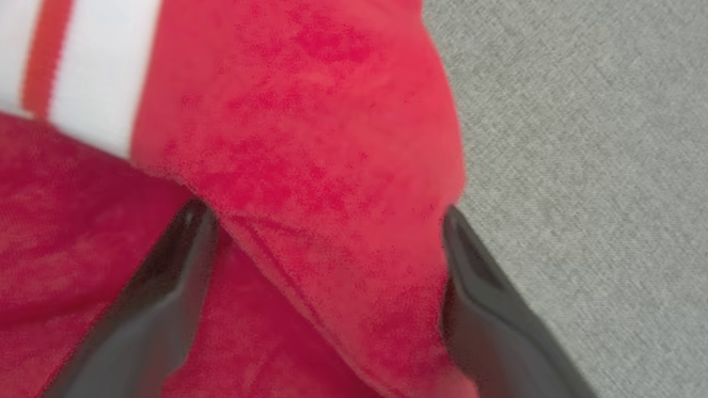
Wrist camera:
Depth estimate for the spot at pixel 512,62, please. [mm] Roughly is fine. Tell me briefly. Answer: The spot at pixel 512,62 sits 182 millimetres from the camera.
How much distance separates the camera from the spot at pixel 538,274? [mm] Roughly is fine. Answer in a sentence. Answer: Measured from the camera, the spot at pixel 538,274 is 183 millimetres away.
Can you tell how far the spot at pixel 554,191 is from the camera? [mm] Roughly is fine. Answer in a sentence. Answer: As far as I can tell, the spot at pixel 554,191 is 186 millimetres from the camera.
